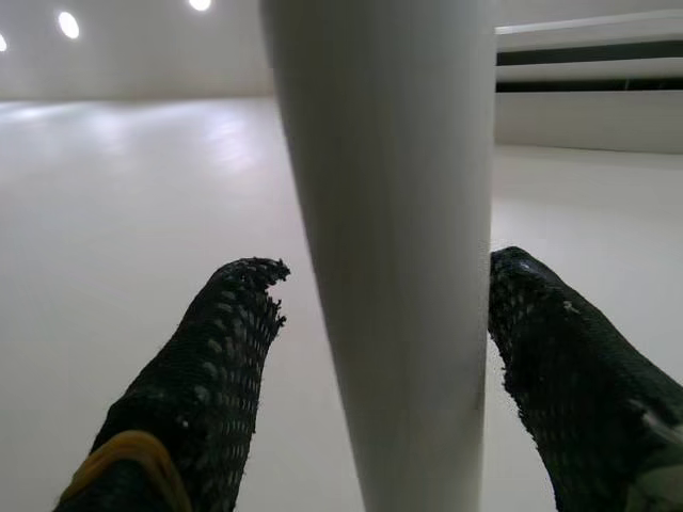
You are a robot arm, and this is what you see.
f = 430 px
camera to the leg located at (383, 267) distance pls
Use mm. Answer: 66 mm.
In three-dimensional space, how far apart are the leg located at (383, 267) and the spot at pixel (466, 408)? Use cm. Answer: 3.7 cm.
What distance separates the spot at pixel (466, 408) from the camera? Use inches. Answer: 3.3 in.
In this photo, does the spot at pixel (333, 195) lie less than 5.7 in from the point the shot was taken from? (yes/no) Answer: Yes.
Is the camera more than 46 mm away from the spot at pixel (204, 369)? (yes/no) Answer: Yes.
